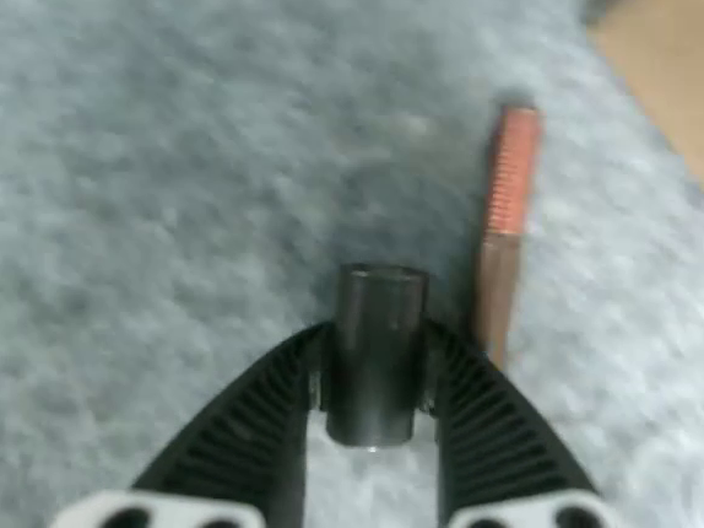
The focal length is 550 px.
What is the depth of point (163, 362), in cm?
12.1
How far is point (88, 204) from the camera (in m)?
0.118
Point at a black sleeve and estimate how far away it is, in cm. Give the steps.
Location: (377, 307)
Endpoints: (316, 358), (427, 353)
Span in pixels = √((427 − 316)² + (358 − 353)²) = 111 px
Actual span ≈ 2.2 cm
Depth = focal length × actual span / span in pixels = 550 × 2.2 / 111 = 10.9 cm
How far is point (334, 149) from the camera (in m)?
0.121
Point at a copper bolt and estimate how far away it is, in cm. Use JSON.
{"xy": [503, 219], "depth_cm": 11.8}
